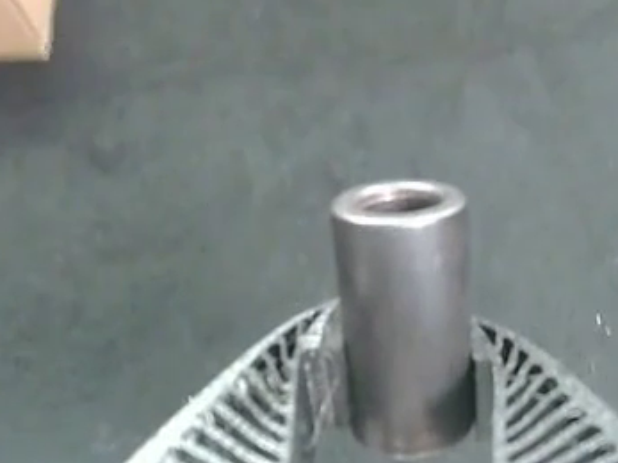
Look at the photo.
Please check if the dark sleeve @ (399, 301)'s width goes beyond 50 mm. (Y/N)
N

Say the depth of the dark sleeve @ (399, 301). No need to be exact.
11 cm

